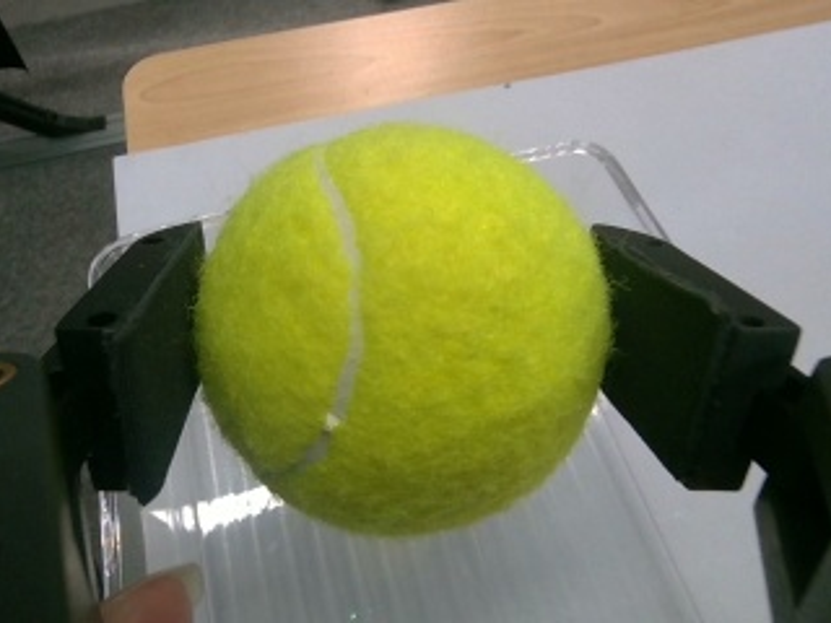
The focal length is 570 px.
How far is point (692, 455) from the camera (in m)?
0.08
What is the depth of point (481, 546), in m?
0.19
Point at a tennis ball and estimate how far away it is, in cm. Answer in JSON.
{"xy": [401, 317], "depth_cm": 7.7}
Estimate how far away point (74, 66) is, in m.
1.32
